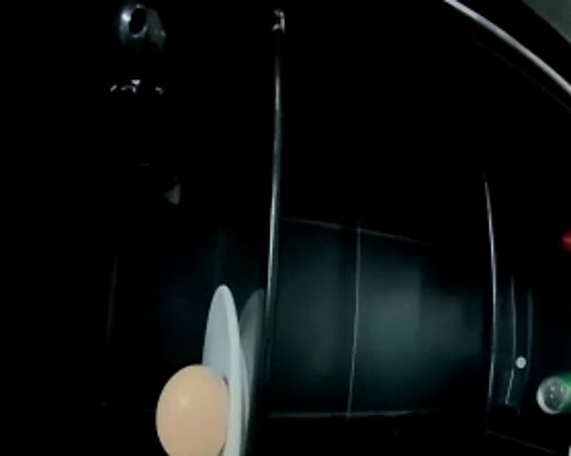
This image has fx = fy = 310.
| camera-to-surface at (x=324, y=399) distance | 39.4cm. |
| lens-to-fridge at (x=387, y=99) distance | 23.9cm. |
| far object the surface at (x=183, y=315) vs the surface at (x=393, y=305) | The surface at (x=393, y=305). |
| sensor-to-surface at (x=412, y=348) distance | 46.1cm. |
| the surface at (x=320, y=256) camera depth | 44.7cm. |
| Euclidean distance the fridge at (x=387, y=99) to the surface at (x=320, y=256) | 25.1cm. |
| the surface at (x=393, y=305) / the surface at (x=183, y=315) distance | 31.6cm. |
